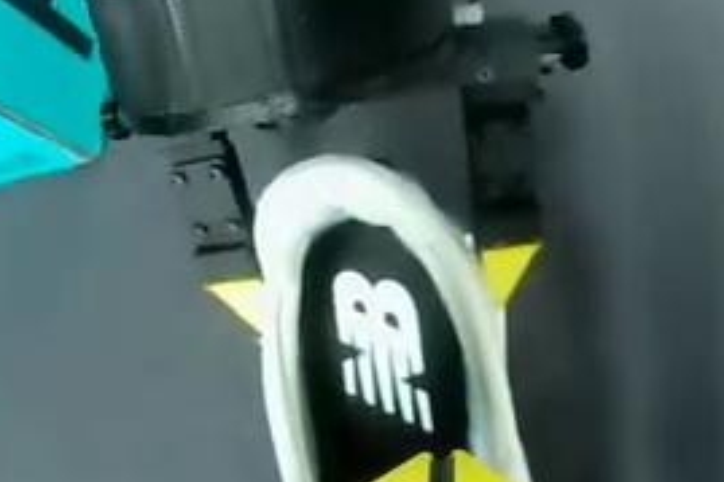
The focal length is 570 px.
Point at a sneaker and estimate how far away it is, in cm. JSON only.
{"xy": [380, 359], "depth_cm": 20.1}
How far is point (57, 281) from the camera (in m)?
0.26
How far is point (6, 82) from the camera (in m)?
0.19
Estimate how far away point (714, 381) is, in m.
0.23
